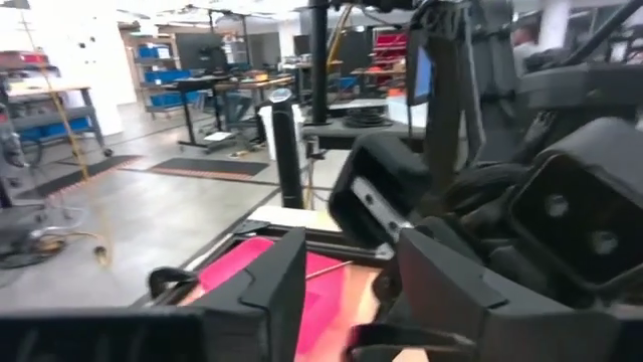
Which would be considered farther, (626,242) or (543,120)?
(543,120)

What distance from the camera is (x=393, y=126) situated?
0.926 meters

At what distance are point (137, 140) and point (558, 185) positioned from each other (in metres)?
5.834

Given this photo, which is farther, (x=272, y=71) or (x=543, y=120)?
(x=272, y=71)

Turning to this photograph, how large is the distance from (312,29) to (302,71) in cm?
486.8

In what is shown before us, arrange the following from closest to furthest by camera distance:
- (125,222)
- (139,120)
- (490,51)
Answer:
(490,51), (125,222), (139,120)

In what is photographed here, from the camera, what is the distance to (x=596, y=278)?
4.71 inches

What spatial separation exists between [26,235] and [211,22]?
3760mm

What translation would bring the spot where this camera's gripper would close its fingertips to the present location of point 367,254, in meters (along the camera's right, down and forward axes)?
(0.065, 0.105, 0.463)

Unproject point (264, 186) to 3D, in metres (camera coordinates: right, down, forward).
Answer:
(-0.577, 0.025, 3.153)

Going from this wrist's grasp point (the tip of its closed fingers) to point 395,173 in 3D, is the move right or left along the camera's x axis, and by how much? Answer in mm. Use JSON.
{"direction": "right", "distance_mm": 24}

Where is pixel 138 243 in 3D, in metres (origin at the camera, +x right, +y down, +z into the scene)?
(-1.334, 0.429, 2.315)

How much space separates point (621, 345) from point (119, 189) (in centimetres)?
387.7

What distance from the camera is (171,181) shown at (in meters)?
3.428

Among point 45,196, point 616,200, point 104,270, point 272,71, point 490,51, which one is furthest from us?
point 272,71

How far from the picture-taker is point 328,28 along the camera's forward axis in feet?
3.093

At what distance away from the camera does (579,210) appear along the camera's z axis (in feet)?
0.387

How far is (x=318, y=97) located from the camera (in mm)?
958

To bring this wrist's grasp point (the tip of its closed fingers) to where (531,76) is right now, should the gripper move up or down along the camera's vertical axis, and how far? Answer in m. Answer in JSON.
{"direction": "up", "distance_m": 0.078}

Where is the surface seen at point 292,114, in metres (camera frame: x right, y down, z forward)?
(-0.178, -0.392, 1.833)

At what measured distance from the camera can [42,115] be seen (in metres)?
3.412

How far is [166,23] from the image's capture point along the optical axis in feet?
17.310

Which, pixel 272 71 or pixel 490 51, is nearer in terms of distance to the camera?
pixel 490 51

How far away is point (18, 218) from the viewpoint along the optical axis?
2661mm

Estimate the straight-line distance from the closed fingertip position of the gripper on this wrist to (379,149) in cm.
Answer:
6.6

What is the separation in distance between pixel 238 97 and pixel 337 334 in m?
4.662

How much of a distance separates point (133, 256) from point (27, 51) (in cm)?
420.9
